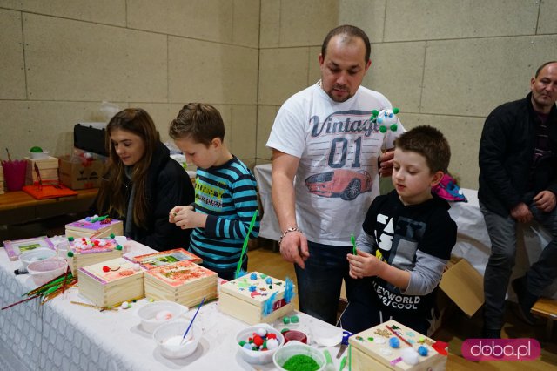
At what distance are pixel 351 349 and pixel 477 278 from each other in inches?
89.8

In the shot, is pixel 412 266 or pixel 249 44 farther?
pixel 249 44

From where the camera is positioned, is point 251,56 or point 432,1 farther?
point 251,56

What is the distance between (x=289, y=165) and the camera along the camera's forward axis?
1.72 metres

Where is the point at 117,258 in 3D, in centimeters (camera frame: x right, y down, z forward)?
(-62, 28, 164)

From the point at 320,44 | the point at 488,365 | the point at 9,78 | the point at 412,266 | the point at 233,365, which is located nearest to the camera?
the point at 233,365

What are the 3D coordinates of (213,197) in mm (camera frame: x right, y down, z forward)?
(-294, 53, 1919)

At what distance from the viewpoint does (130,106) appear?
3.82 meters

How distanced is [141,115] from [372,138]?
3.97ft

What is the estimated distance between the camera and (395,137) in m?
1.87

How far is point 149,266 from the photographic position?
5.06ft

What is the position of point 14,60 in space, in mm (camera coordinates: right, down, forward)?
(-1919, -908, 3078)

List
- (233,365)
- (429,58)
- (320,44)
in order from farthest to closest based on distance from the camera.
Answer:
(320,44) > (429,58) > (233,365)

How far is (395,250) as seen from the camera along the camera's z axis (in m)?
1.54

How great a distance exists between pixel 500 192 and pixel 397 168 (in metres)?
1.57

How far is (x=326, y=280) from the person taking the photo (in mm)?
1807

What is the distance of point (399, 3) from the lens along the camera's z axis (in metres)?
3.77

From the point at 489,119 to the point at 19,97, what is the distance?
3366 mm

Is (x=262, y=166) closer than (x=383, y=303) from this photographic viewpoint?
No

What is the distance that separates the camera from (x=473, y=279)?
2.99m

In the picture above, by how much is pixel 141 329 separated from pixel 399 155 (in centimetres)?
104

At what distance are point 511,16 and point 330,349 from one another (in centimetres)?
314

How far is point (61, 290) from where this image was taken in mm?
1525
